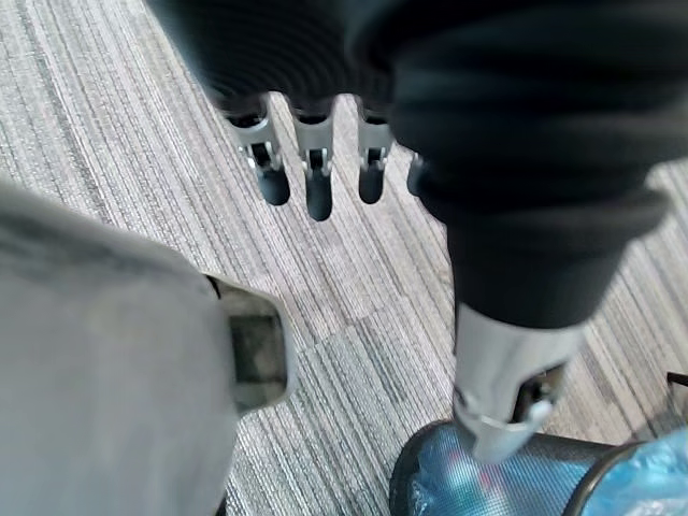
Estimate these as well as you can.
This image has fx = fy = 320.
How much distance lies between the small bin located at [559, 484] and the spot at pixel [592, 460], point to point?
Estimated: 1.2 inches.
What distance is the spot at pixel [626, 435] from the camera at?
Looks like 21.7 inches.
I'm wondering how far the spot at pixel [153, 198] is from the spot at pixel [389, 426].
Approximately 15.5 inches.
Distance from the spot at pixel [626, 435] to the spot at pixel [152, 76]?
Best guess: 35.7 inches.
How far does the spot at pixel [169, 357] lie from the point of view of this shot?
Estimated at 4.2 inches.
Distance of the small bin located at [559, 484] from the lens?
It's roughly 9.3 inches from the lens.
